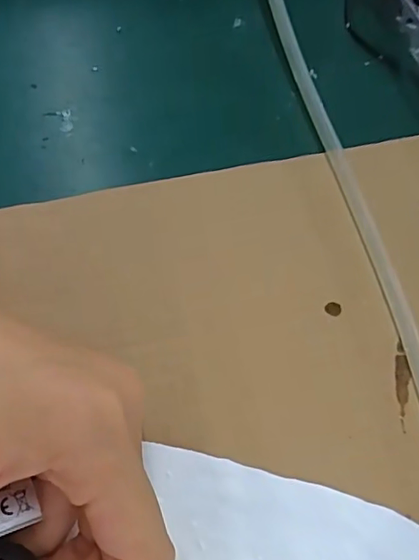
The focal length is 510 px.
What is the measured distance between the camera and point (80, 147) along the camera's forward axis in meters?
0.231

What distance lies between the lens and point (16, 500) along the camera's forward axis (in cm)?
13.8

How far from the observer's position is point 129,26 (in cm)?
26.9

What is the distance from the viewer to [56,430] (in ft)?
0.387

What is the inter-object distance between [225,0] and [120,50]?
0.067 meters

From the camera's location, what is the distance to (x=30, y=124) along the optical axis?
0.233 meters

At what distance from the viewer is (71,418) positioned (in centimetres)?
12.0

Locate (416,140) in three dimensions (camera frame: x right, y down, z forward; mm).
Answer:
(88, -63, 252)

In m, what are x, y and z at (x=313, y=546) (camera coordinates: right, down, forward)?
(0.031, 0.086, 0.174)

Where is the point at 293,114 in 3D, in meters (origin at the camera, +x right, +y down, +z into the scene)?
(0.036, -0.079, 0.255)

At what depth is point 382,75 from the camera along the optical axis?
0.890 ft

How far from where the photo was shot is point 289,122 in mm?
253

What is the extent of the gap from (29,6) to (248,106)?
0.132 metres

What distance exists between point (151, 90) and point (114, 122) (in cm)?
2.7

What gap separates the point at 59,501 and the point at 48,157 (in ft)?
0.494

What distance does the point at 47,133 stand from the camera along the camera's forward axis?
232 mm
